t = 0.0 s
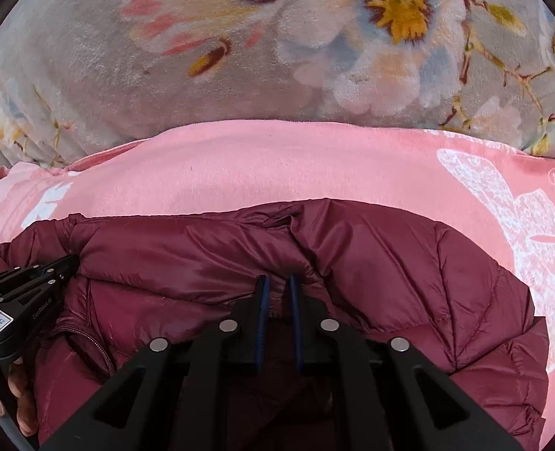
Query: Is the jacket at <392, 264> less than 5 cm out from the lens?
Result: no
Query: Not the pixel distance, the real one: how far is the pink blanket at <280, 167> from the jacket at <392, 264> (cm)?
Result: 11.7 cm
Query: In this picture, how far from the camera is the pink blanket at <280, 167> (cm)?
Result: 17.9 cm
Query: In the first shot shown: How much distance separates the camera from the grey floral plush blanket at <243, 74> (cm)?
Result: 19.2 cm
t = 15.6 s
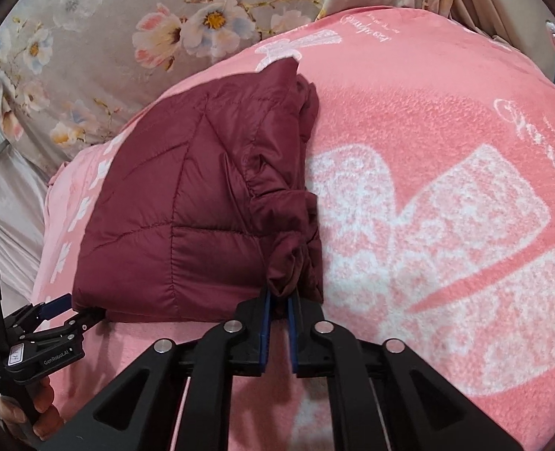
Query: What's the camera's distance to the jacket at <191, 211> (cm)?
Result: 12.6 cm
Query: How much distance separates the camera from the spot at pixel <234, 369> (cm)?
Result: 6.5 cm
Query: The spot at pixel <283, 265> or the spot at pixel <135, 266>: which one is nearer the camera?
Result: the spot at pixel <283, 265>
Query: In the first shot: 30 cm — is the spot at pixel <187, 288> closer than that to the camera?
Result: yes
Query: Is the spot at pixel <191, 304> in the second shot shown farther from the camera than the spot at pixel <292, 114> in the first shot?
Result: no
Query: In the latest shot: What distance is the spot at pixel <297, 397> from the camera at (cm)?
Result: 9.3 cm
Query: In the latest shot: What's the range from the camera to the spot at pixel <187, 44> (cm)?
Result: 48.6 cm
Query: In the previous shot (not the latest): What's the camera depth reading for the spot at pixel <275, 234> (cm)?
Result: 12.0 cm
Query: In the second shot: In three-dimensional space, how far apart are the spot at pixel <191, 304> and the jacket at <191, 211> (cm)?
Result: 5.4 cm
